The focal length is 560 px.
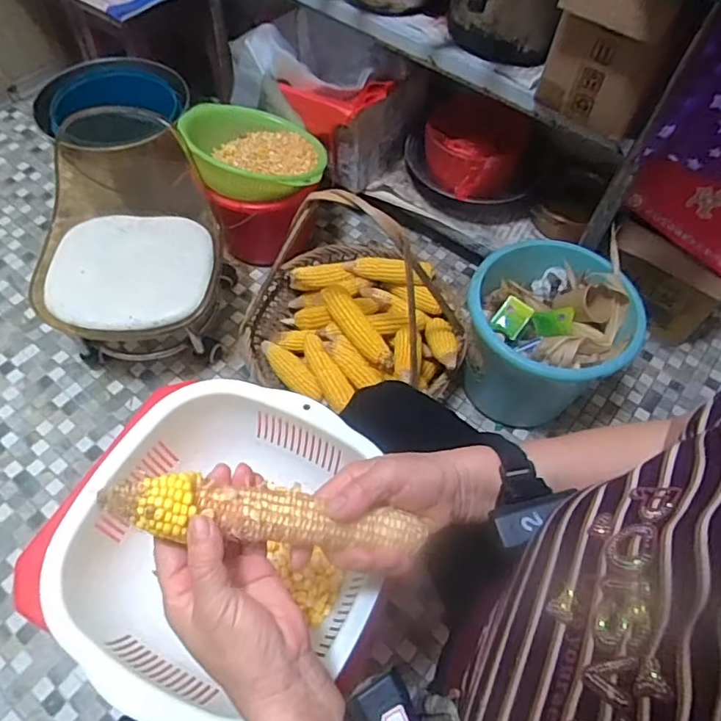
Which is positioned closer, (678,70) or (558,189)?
(678,70)

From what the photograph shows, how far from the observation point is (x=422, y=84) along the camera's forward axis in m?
1.122

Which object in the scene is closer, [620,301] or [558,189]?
[620,301]

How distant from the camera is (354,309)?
3.548 ft

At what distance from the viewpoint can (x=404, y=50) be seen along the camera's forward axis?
1006mm

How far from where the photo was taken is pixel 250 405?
1.789 ft

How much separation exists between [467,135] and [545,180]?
0.195 m

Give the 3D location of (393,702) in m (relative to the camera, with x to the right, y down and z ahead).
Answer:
(0.019, 0.195, 0.319)

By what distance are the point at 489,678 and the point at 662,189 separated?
94.5cm

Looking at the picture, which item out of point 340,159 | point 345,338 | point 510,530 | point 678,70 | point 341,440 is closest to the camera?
point 510,530

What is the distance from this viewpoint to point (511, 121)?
105.5 cm

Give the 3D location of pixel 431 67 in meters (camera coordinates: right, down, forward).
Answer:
(0.127, -0.526, 1.005)

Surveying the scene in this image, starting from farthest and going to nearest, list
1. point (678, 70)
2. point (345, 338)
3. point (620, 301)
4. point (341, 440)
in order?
point (345, 338)
point (620, 301)
point (678, 70)
point (341, 440)

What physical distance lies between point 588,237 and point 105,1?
1.114 metres

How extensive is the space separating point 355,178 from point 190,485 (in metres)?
1.065

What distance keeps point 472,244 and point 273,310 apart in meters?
0.465

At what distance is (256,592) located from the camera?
36.8 centimetres

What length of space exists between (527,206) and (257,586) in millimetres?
1071

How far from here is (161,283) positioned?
1.045m

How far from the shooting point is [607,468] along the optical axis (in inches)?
16.72

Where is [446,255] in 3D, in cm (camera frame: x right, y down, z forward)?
(20.5, -25.3, 134.3)

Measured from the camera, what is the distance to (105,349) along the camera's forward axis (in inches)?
42.93

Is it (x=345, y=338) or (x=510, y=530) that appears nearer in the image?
(x=510, y=530)
